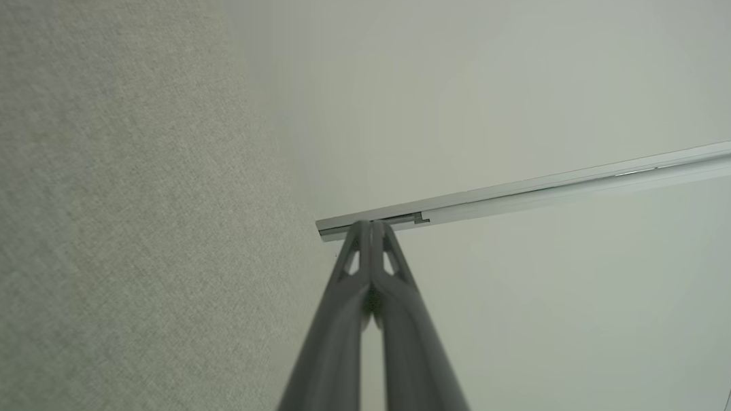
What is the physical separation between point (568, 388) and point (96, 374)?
3.711 ft

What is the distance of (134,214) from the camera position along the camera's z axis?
0.181m

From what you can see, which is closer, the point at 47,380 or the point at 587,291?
the point at 47,380

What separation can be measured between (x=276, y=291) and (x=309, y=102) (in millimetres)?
470

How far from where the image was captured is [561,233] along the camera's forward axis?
2.377 feet

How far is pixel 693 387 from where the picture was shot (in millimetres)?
854

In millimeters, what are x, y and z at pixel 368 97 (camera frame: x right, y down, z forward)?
(7, -214, 658)

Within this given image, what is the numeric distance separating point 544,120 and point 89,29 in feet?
2.223

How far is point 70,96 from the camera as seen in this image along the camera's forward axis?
16.0 cm

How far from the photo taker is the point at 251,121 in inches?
13.19

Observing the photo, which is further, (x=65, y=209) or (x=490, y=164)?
(x=490, y=164)

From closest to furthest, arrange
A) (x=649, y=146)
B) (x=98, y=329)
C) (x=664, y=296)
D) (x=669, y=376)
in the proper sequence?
(x=98, y=329) < (x=649, y=146) < (x=664, y=296) < (x=669, y=376)

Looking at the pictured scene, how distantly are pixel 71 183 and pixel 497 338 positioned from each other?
3.100 ft

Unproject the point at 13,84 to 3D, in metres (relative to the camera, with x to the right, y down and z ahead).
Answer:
(-0.147, -0.051, 0.137)

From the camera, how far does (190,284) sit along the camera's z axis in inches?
8.20

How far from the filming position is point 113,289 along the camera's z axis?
0.529 feet

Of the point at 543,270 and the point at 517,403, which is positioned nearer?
the point at 543,270

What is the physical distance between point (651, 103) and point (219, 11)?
73.3 centimetres

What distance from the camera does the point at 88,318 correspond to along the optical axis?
0.148 metres

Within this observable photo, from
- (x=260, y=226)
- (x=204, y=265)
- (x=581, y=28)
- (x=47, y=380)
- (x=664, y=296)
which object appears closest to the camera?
(x=47, y=380)

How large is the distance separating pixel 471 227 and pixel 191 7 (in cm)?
64.5

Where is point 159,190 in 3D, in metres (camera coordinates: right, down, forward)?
(-0.122, -0.009, 0.201)

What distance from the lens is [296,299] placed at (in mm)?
336
